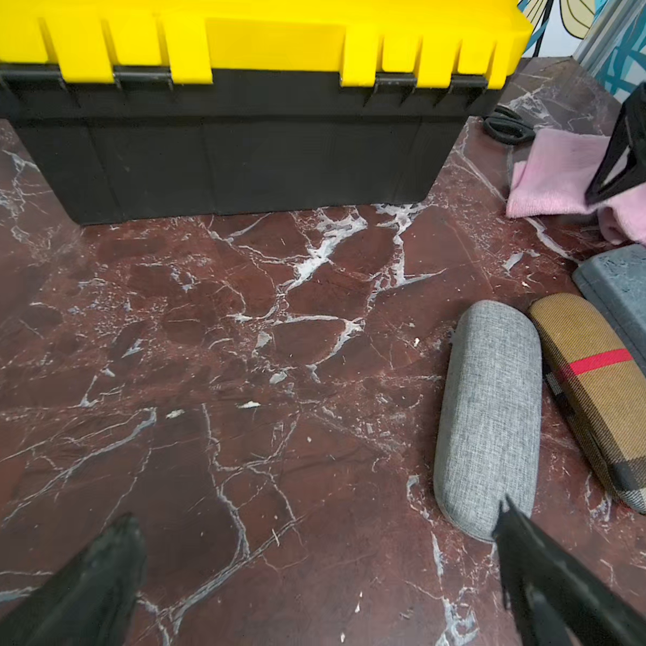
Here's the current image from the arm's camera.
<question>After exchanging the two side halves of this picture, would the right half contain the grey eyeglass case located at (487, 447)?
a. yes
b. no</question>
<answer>b</answer>
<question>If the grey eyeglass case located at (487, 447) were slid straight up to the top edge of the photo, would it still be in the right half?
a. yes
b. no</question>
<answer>a</answer>
